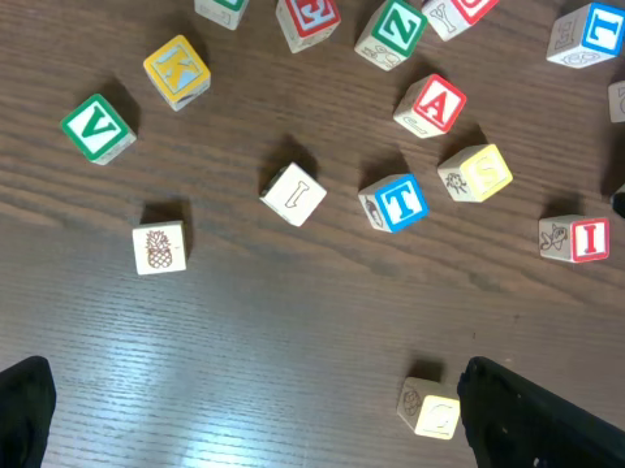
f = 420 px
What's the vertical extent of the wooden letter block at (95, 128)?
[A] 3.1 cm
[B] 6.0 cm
A

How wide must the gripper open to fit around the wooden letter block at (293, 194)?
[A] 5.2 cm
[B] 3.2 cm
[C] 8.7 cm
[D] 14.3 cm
B

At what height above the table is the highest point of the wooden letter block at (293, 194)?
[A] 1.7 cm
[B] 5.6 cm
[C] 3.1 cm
C

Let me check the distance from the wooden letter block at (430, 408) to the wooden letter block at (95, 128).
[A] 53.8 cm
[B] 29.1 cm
B

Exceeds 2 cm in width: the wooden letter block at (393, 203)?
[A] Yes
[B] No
A

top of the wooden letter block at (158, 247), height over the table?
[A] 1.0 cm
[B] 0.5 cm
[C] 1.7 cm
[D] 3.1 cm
D

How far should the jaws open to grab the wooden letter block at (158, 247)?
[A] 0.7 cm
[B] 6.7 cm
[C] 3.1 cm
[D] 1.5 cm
C

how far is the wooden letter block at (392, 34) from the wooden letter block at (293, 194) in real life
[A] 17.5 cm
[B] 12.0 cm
B

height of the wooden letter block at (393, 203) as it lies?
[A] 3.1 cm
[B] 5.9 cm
A

